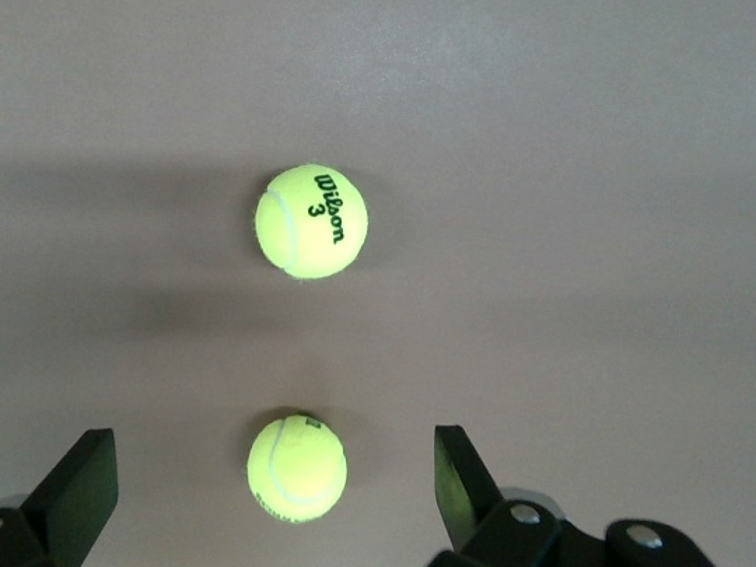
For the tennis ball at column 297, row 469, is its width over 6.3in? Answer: No
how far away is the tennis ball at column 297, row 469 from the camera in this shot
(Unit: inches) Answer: 13.5in
